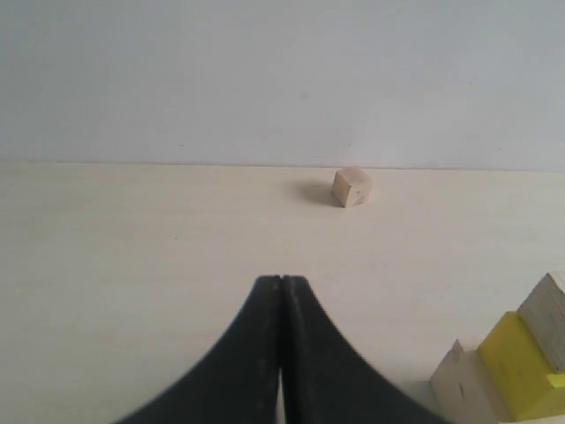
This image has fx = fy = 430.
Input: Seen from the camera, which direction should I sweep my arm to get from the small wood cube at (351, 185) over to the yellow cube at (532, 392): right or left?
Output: right
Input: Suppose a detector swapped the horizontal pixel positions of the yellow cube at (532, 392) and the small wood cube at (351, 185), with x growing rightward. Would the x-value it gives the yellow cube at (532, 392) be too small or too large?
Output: too small
